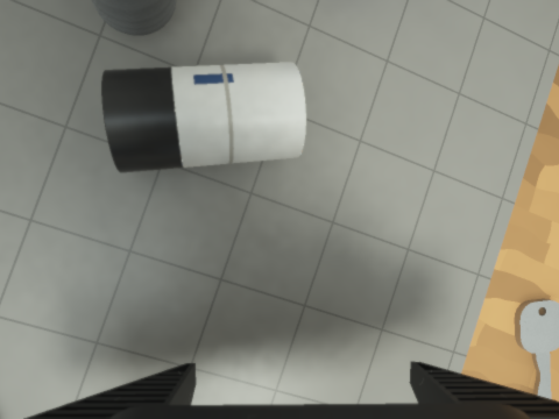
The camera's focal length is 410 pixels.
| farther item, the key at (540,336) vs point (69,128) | the key at (540,336) |
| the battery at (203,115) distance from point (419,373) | 11 centimeters |
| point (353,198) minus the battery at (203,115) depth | 4 centimeters |
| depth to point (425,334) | 18 centimeters |
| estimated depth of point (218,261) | 16 centimeters |
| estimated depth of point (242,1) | 16 centimeters |
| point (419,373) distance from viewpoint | 14 centimeters |
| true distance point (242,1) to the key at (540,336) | 19 centimeters |
